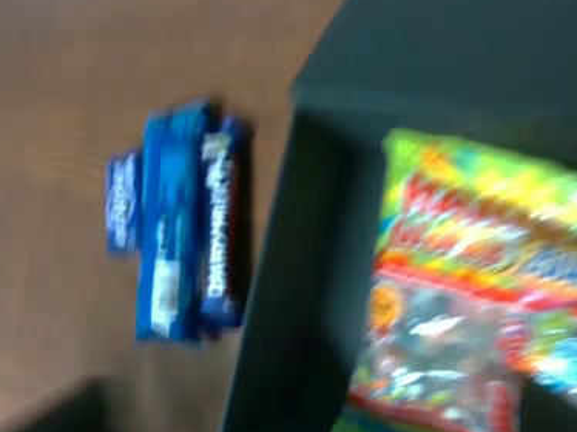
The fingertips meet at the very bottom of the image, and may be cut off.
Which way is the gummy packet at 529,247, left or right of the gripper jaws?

right

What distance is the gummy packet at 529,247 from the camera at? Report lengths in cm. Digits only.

24.3

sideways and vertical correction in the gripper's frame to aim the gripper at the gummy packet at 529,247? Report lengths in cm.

right 10.9 / down 3.7

